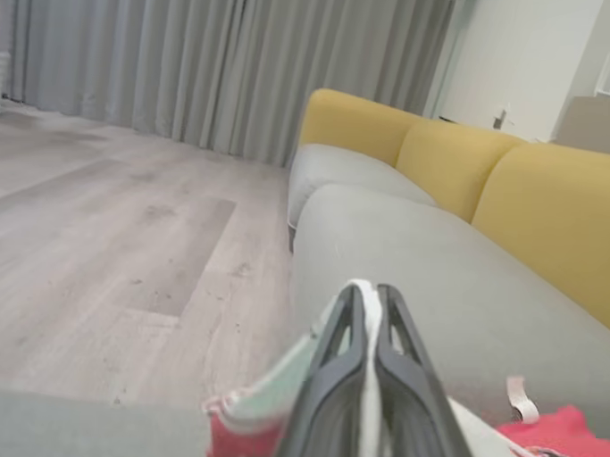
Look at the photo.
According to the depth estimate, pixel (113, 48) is 3.3 m from the camera.
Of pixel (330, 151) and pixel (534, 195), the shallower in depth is pixel (534, 195).
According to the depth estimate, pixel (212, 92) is 3.4 m from the camera.
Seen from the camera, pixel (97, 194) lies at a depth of 1.9 m.
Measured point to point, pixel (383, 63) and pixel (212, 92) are 1.3 m apart.
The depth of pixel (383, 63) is 3.4 m.
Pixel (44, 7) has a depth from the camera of 3.2 m.
